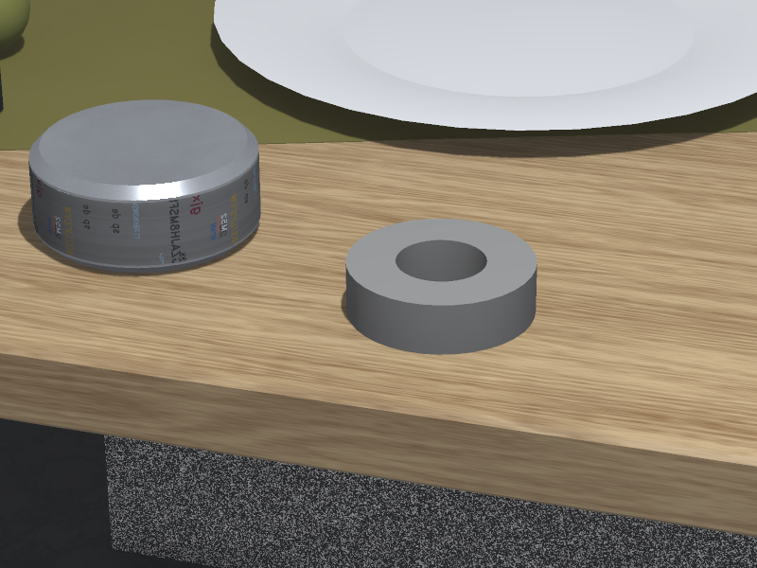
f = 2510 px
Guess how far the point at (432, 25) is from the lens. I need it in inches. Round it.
44 inches.

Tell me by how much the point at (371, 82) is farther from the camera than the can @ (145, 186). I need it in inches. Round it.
6 inches.

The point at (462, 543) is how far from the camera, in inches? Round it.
87 inches.

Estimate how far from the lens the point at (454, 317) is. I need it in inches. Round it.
33 inches.

